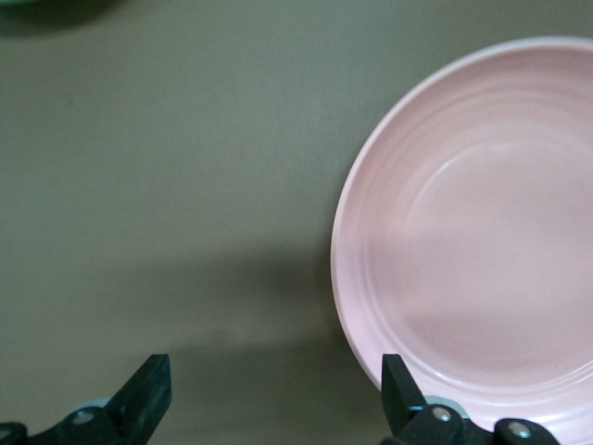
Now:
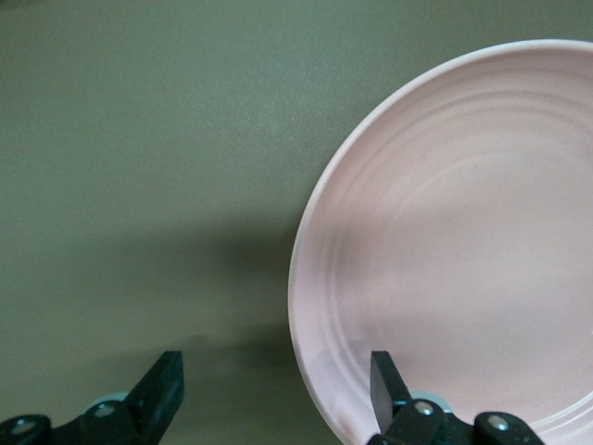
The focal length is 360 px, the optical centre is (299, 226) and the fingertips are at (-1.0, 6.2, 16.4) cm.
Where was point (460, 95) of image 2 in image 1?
[467, 91]
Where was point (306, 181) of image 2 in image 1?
[330, 189]
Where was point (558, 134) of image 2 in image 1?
[556, 121]
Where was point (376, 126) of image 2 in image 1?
[394, 124]
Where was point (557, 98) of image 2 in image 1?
[553, 89]
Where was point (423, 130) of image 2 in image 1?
[436, 123]
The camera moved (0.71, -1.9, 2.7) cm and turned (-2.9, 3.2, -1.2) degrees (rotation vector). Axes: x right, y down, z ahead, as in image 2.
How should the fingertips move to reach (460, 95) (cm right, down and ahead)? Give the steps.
In image 1: (467, 91)
Lens distortion: small
With the camera's turn undone = (467, 91) rotated by (2.9, -3.2, 1.2) degrees = (449, 77)
Shift in y = 77 - 95 = -18 px
Pixels from centre = 77 - 226 = -149 px
Depth = (focal length * move down - pixels from centre * move ahead) / shift = (360 * (-1.9) - (-149) * 2.7) / (-18) = (-684 - (-402.3)) / (-18) = -281.7 / (-18) = 15.6 cm
Right of the camera = (x - centre x) * depth / focal length = (460 - 299) * 15.6 / 360 = 7.0 cm
Down from the camera = (y - centre y) * depth / focal length = (95 - 226) * 15.6 / 360 = -5.7 cm
Offset = (right, down, depth) - fingertips = (7.0, -5.7, 15.6) - (-1.0, 6.2, 16.4) = (8.0, -11.9, -0.8) cm
Between the fingers? no
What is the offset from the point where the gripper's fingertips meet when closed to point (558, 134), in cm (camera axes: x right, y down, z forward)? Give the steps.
In image 1: (556, 121)
Lens distortion: small
With the camera's turn undone = (556, 121) rotated by (2.9, -3.2, 1.2) degrees = (533, 110)
Shift in x = 533 - 558 = -25 px
Pixels from centre = 533 - 299 = 234 px
Depth = (focal length * move right - pixels from centre * move ahead) / shift = (360 * 0.71 - 234 * 2.7) / (-25) = (255.6 - 631.8) / (-25) = -376.2 / (-25) = 15.0 cm
Right of the camera = (x - centre x) * depth / focal length = (558 - 299) * 15.0 / 360 = 10.8 cm
Down from the camera = (y - centre y) * depth / focal length = (134 - 226) * 15.0 / 360 = -3.8 cm
Offset = (right, down, depth) - fingertips = (10.8, -3.8, 15.0) - (-1.0, 6.2, 16.4) = (11.8, -10.0, -1.4) cm
Between the fingers? no
